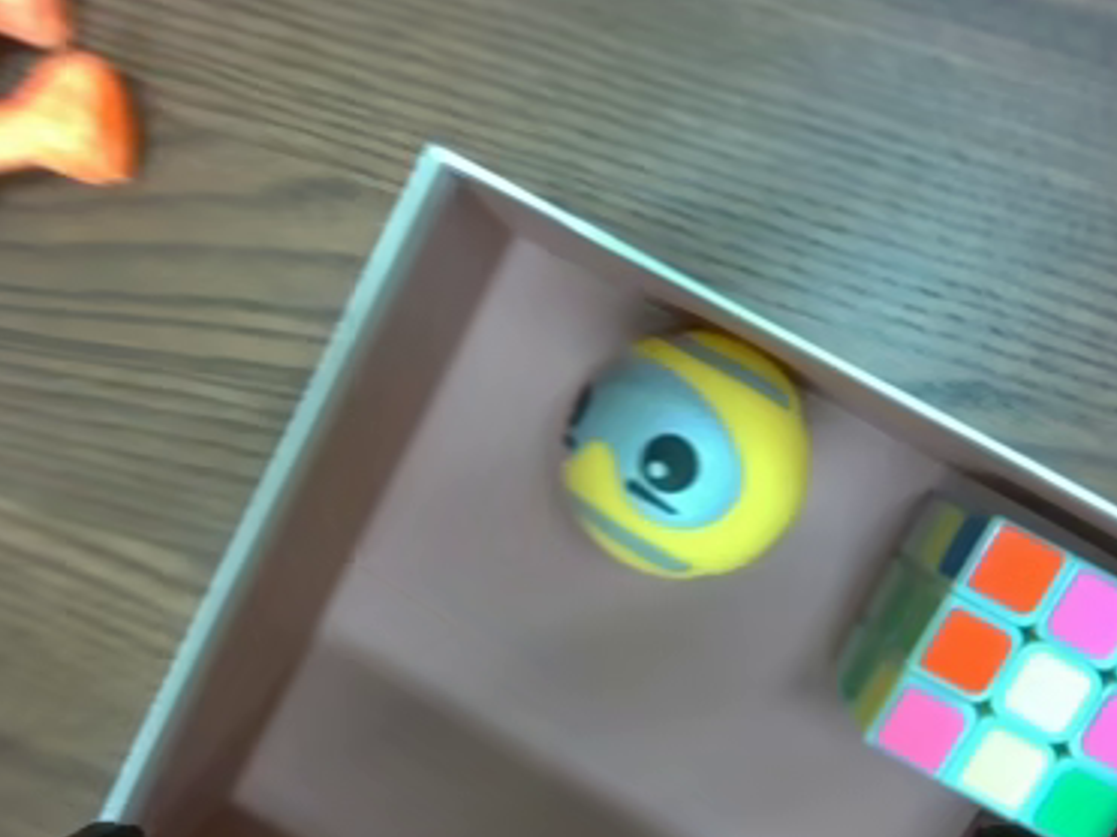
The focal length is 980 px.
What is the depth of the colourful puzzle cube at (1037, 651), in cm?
20.5
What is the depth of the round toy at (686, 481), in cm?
21.7
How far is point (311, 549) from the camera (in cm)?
23.4
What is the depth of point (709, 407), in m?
0.208
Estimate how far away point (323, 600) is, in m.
0.277
